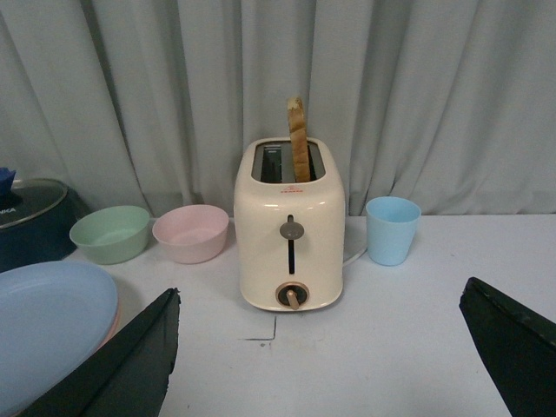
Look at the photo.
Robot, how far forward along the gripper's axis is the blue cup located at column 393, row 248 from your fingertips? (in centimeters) About 31.9 centimeters.
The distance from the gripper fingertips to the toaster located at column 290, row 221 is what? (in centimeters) About 24.8 centimeters.
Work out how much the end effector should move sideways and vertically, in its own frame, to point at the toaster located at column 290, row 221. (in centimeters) Right 0.3 centimeters; down 11.3 centimeters.
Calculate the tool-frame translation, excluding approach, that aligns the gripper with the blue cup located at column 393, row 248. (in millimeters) Right 151 millimeters; down 216 millimeters.
